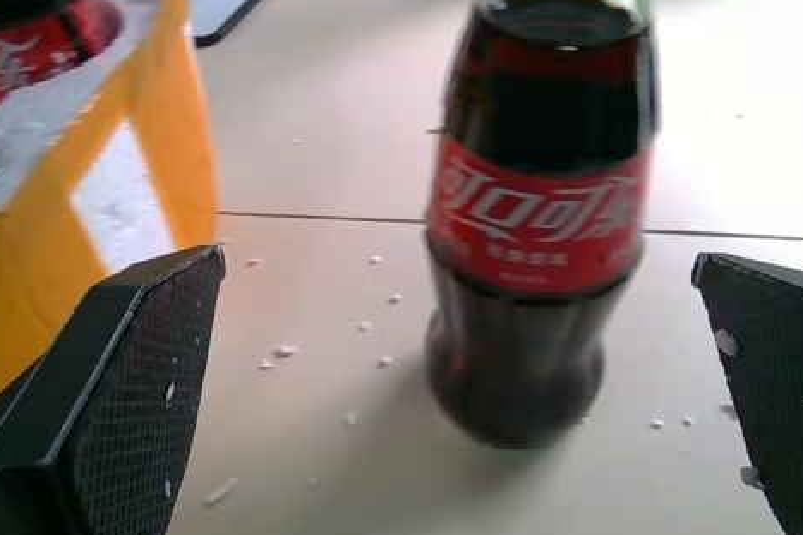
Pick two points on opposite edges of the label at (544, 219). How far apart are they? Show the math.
True span ≈ 5.0 cm
Opposite edges: (429, 211), (640, 227)
Apparent span = √((640 − 429)² + (227 − 211)²) = 212 px
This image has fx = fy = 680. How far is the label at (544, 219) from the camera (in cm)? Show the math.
Distance = focal length × true span ÷ apparent span = 680 × 5.0 ÷ 212 = 16.0 cm
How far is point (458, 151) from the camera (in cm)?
15.5
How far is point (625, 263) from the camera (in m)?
0.163
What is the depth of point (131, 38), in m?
0.190
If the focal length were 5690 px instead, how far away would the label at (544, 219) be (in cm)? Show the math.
Distance = focal length × true span ÷ apparent span = 5690 × 5.0 ÷ 212 = 134.2 cm
